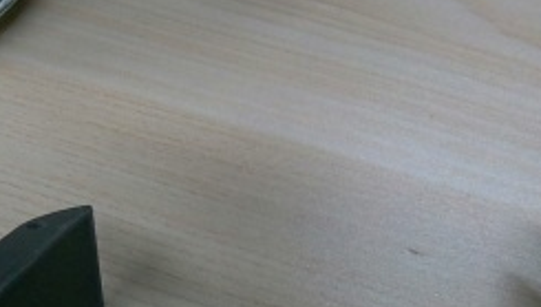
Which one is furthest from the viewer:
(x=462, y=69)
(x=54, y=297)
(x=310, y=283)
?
(x=462, y=69)

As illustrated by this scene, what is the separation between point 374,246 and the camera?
0.102m

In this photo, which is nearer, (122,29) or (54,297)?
(54,297)

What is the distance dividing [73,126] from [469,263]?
98 millimetres

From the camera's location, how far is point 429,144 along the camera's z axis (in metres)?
0.116

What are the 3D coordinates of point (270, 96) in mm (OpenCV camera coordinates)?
(0, -14, 124)

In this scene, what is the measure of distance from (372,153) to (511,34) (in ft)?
0.189

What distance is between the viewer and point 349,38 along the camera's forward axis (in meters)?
0.135

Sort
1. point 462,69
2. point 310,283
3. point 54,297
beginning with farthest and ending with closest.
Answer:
point 462,69
point 310,283
point 54,297

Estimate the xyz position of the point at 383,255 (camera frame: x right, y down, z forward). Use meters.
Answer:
(0.024, 0.022, 0.101)

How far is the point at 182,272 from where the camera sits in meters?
0.100

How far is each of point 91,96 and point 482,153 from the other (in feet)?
0.322

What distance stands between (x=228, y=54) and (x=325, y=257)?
6.2 cm

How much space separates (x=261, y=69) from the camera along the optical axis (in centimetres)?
12.9

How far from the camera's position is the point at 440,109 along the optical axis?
0.398 ft

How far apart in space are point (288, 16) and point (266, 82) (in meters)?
0.025

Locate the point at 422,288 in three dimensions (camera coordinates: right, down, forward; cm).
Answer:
(3.2, 2.8, 9.7)

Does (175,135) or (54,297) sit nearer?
(54,297)

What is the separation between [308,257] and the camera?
0.101 meters

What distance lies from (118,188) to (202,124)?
25 millimetres

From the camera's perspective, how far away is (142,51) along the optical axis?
133 mm

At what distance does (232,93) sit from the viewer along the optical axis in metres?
0.125

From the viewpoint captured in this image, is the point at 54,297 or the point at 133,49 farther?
the point at 133,49
